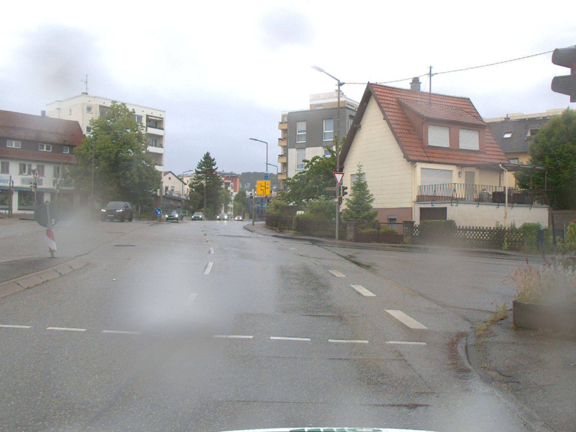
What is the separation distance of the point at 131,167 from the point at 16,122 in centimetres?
1765

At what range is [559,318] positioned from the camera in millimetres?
6800

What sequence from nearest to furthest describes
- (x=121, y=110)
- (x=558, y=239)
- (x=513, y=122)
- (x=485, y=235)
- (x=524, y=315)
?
(x=524, y=315) → (x=558, y=239) → (x=485, y=235) → (x=513, y=122) → (x=121, y=110)

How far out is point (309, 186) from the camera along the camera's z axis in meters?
41.7

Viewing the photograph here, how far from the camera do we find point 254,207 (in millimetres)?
51341

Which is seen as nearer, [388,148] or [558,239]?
[558,239]

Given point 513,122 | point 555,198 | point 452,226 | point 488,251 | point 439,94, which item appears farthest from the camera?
point 513,122

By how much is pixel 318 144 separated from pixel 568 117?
2842 centimetres

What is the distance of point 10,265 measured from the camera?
1277 cm

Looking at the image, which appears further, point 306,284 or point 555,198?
point 555,198

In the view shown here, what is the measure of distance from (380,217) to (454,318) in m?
26.7

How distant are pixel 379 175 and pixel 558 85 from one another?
29624 millimetres

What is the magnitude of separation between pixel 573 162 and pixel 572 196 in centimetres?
234

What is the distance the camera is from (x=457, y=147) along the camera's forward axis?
114 feet

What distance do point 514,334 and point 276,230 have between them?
32.4 meters

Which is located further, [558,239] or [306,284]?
[306,284]

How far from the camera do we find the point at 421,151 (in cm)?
3309

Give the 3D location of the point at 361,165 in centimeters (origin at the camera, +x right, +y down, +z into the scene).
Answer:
(468, -308, 3703)

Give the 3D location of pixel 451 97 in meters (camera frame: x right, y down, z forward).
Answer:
(10.96, -7.60, 38.61)

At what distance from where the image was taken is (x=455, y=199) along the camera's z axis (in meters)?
29.7

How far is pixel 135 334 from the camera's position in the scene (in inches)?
278

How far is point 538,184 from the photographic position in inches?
1580

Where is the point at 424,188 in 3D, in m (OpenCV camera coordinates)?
(7.76, -1.50, 32.74)
